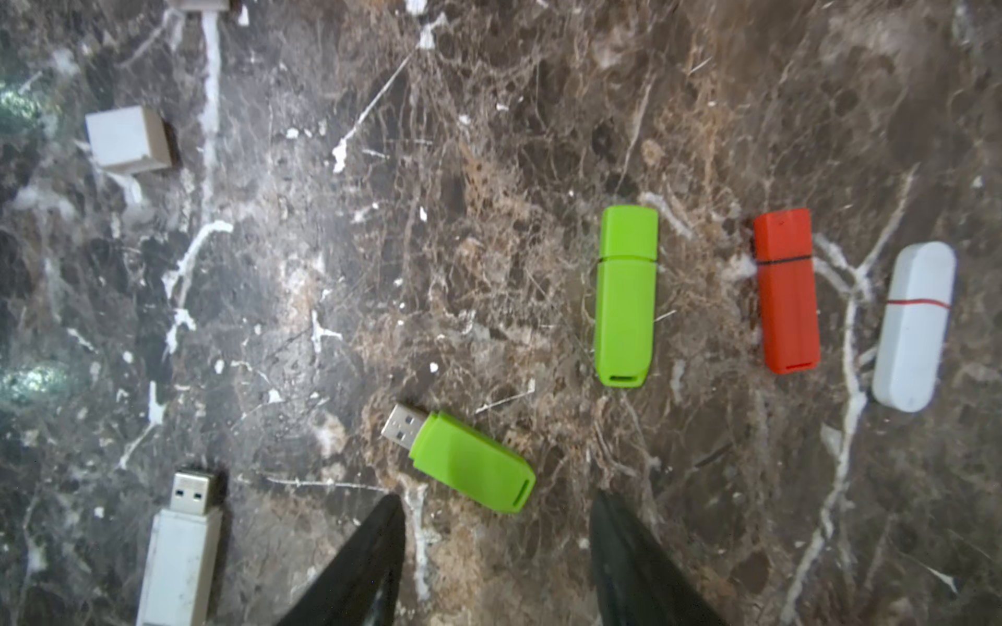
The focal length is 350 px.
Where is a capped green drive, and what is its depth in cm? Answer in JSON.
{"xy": [624, 303], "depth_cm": 12.2}
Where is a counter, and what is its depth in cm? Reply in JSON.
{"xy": [380, 244], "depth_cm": 12.5}
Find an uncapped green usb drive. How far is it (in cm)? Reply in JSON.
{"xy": [466, 460], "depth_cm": 12.2}
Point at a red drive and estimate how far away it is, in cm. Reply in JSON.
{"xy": [787, 292], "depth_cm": 12.6}
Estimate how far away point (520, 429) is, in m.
0.132
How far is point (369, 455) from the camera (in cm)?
12.9
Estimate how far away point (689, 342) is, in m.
0.134
